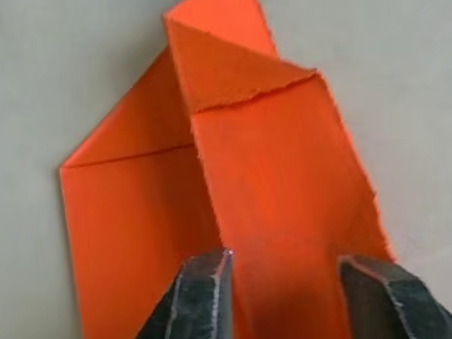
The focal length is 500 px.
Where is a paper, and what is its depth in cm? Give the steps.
Position in the image: (224, 149)
Edge pixels: (66, 215), (363, 173)
Apparent size = √((363 − 66)² + (215 − 173)²) = 300 px
Actual size ≈ 7.9 cm
Distance from the camera = focal length × actual size / apparent size = 500 × 7.9 / 300 = 13.2 cm
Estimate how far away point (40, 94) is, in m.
0.16
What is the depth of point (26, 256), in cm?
13.4
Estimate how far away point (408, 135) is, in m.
0.15
